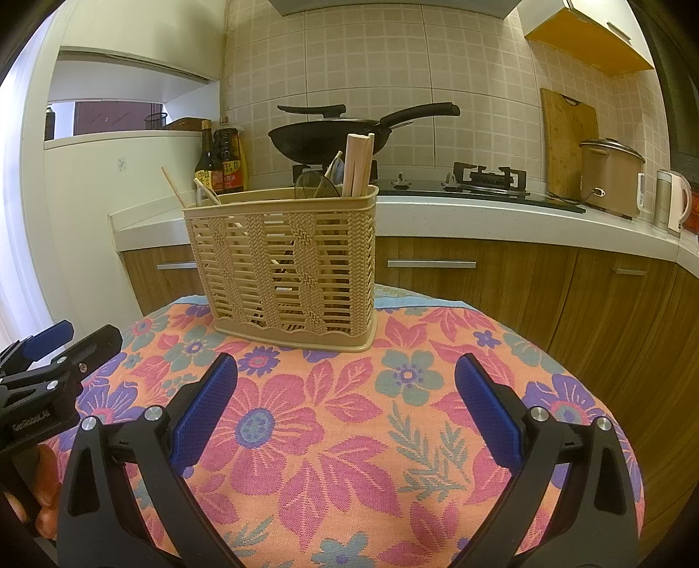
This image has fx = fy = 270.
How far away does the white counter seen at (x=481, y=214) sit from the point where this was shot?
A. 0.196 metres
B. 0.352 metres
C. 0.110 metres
B

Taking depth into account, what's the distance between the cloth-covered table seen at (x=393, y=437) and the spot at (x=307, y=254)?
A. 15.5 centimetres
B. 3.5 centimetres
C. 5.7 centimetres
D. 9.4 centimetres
A

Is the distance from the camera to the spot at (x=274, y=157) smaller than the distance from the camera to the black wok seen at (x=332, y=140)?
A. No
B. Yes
A

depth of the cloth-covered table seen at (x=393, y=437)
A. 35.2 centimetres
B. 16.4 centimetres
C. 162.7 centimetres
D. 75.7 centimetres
B

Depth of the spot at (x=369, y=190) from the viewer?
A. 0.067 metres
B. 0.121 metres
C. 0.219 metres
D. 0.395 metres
C

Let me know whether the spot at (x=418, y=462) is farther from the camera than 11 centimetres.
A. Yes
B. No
A

